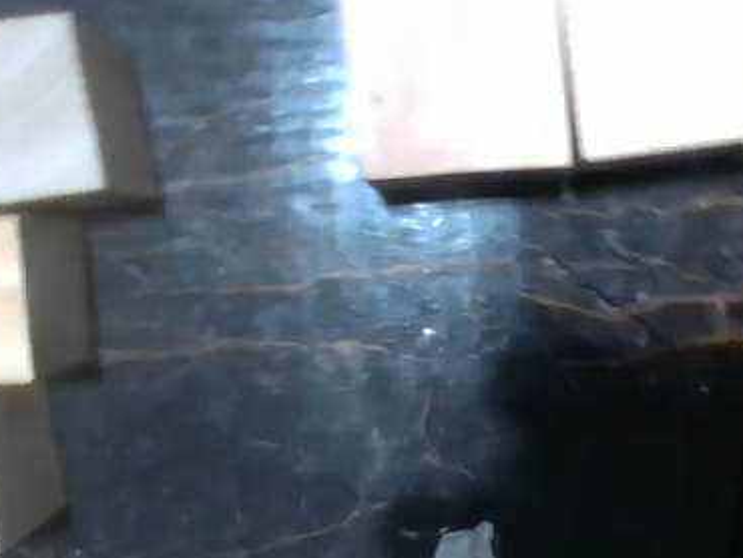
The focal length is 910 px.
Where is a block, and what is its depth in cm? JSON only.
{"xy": [31, 129], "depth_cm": 24.8}
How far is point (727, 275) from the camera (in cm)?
31.2
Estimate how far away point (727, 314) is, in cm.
31.4
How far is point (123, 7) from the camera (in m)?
0.29
